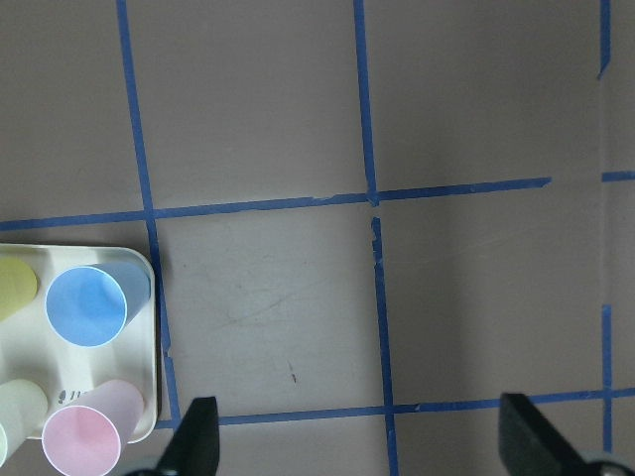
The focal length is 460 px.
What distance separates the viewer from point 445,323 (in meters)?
0.50

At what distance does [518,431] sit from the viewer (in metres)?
0.13

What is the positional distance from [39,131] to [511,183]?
0.50 metres

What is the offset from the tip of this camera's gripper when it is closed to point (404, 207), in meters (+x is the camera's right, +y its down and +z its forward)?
(0.076, -0.091, 0.325)

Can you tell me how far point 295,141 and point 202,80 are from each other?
11.3 centimetres

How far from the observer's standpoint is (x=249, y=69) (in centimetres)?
47.0

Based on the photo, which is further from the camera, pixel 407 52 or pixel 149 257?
pixel 149 257

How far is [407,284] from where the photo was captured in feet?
1.63

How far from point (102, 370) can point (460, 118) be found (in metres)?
0.47

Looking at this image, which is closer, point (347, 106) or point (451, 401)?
point (347, 106)

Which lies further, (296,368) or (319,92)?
(296,368)

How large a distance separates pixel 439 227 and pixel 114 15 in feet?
1.31

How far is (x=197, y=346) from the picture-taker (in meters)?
0.51

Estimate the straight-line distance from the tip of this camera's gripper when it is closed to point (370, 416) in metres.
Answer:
0.39

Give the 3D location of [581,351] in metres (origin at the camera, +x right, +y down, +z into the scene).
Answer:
(0.285, 0.122, 0.501)

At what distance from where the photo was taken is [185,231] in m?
0.49

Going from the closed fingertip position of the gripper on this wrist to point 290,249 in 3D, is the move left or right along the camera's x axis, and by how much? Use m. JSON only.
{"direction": "left", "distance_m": 0.045}

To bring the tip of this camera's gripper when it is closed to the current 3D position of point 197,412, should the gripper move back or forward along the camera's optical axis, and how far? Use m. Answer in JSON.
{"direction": "back", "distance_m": 0.027}

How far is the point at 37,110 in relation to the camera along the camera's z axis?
0.48 meters

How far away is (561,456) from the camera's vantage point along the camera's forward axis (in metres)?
0.11

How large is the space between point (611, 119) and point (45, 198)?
23.56 inches

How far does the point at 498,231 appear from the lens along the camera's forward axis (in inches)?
19.13

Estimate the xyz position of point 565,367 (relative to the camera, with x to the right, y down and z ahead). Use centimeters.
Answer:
(26.8, 14.0, 50.3)

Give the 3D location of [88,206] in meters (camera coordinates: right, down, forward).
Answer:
(-0.248, -0.036, 0.492)

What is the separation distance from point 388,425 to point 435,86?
0.37 meters
